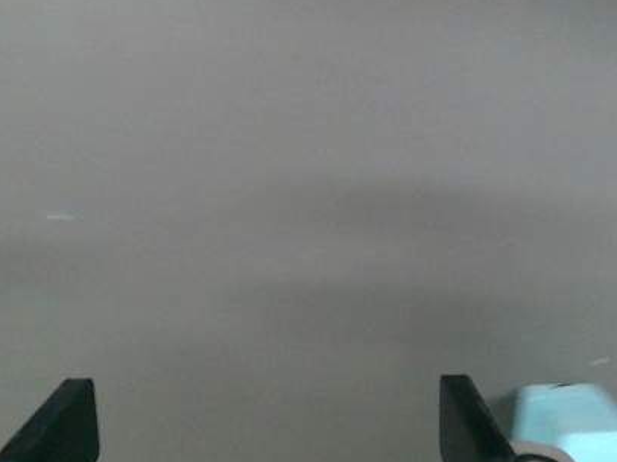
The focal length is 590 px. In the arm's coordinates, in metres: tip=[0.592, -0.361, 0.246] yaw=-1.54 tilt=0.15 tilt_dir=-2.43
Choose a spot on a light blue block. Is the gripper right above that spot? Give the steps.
Light blue block: pixel (578, 420)
Spot straight below the gripper: (257, 209)
Offset right in the image ≈ 0.228 m
Offset up in the image ≈ -0.162 m
Image right, in the arm's axes = (cos(yaw), sin(yaw)) = (cos(-1.54), sin(-1.54)) = (0.031, -1.000)
Image up, in the arm's axes = (-sin(yaw), cos(yaw)) = (1.000, 0.031)
Move = offset right * image right + offset up * image up = 0.228 * (0.031, -1.000) + (-0.162) * (1.000, 0.031) = (-0.155, -0.233) m
New position = tip + move = (0.592, -0.361) + (-0.155, -0.233) = (0.437, -0.594) m
Length of the move = sqrt((-0.155)^2 + (-0.233)^2) = 0.280 m
Lined up (within 0.02 m)? 0.280 >= 0.02, so no
